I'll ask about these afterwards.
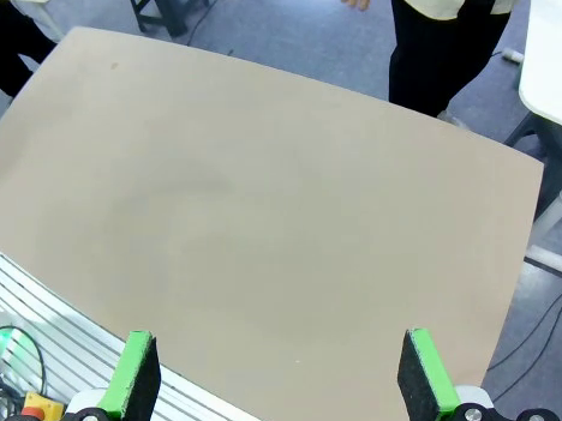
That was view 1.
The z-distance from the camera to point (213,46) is 217 cm.
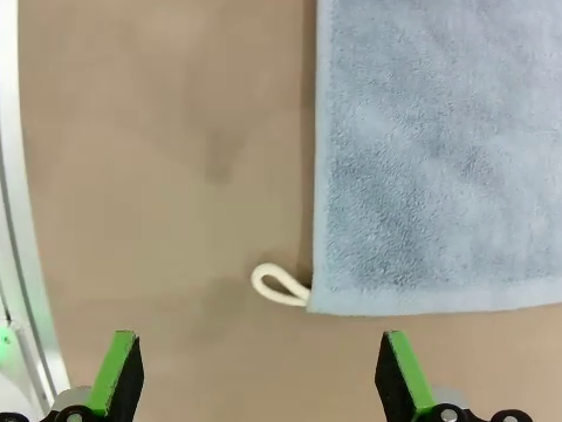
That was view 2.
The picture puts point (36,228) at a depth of 20 cm.
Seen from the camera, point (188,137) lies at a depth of 19 cm.
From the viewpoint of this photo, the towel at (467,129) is 20 cm away.
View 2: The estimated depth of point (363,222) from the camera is 21 cm.
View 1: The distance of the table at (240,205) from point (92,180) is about 32 cm.
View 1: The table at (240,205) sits 75 cm from the camera.
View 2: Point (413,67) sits 19 cm from the camera.
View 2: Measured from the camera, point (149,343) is 22 cm away.
